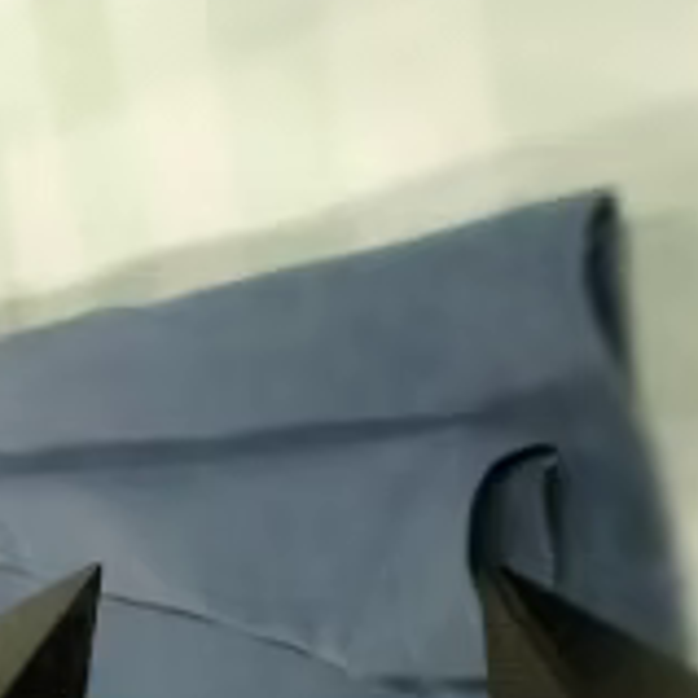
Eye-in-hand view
Depth of the spot at (625, 498) from the viewer (metres)? Round it.
Answer: around 0.20 meters
Quick one: depth of the spot at (682, 559) (metres)? Round it.
Answer: around 0.19 meters
Which one is farther, camera-wise: the spot at (616, 401) or the spot at (2, 651)?
Answer: the spot at (616, 401)
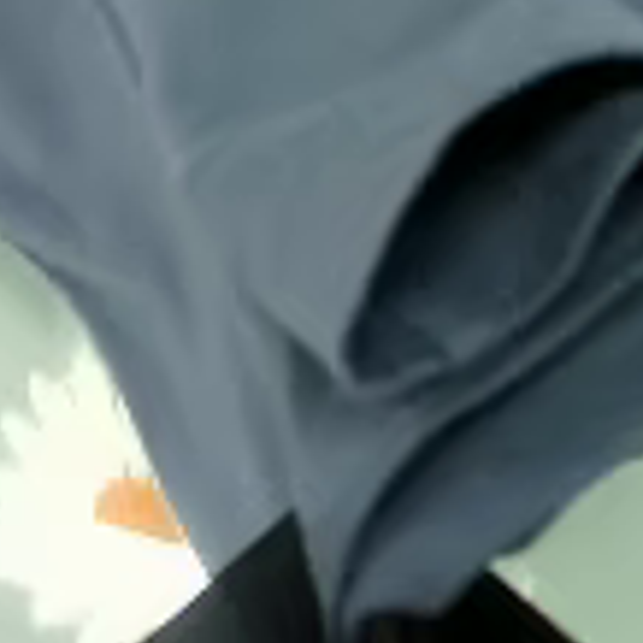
Depth of the spot at (109, 457) from the viewer (metres)? Round it.
Answer: around 0.43 meters
Quick one: depth of the spot at (91, 539) (metres)? Round it.
Answer: around 0.45 meters
Which one is farther, camera-wise: the spot at (144, 504) or the spot at (551, 640)?
Answer: the spot at (144, 504)
